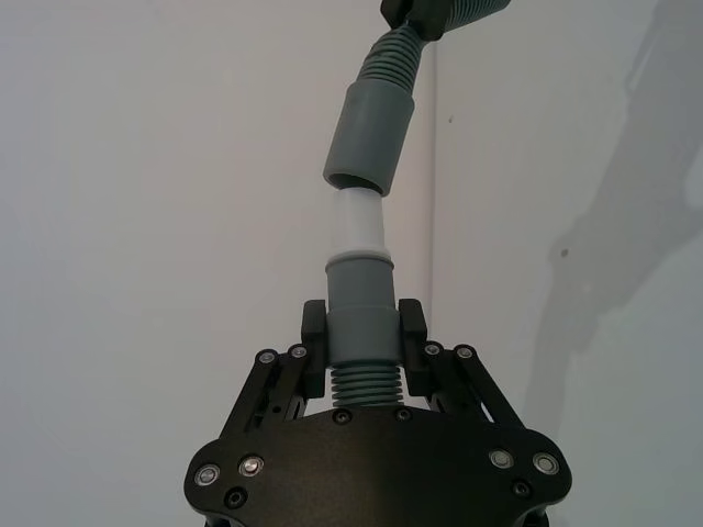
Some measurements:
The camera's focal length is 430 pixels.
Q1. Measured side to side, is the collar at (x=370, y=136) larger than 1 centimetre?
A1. yes

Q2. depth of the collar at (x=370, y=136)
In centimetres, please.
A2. Approximately 17 centimetres.

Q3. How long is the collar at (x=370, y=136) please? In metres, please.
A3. That's around 0.07 metres.

